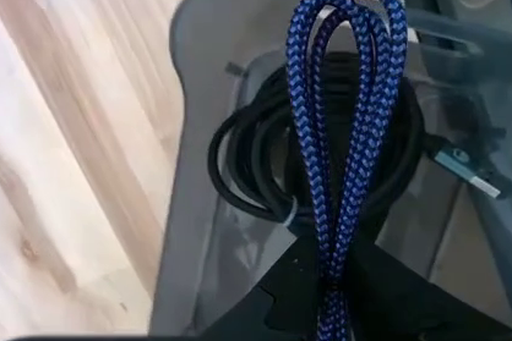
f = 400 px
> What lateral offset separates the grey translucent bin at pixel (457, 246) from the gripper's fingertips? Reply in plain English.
76 millimetres to the right, roughly.
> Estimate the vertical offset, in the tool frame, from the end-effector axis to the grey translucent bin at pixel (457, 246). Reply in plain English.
The gripper should go 47 millimetres down.
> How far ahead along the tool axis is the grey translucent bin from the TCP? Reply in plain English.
88 millimetres forward.
